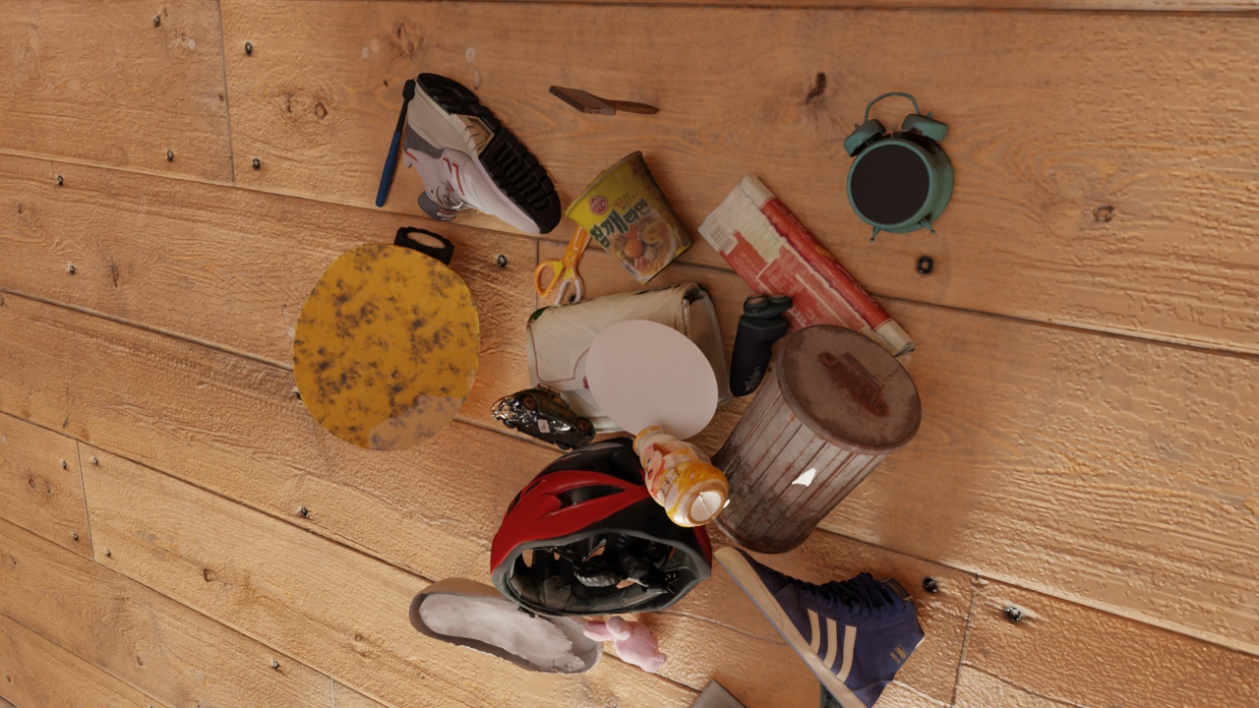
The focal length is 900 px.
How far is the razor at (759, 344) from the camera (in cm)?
87.6
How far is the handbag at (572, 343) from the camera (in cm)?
94.4
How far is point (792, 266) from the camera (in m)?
0.84
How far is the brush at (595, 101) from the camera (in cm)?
85.2
